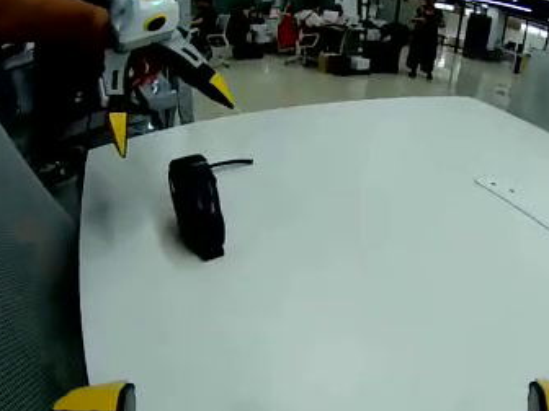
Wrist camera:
Between the spot at [265, 5] and the case near [196, 206], the more distant from the lens is the spot at [265, 5].
In this image, the depth of the spot at [451, 2] is roughly 4.793 metres.
Seen from the camera, the spot at [353, 289] lies at a depth of 0.311 metres.
The 3D distance between the case near [196, 206] and the spot at [265, 5] comes to 6.430 metres.
From where the picture was taken, the spot at [126, 193] is about 0.472 metres away.
The spot at [343, 0] sits 5.372 metres from the camera.
Of the spot at [440, 294] and the spot at [507, 408], the more remote from the camera is the spot at [440, 294].
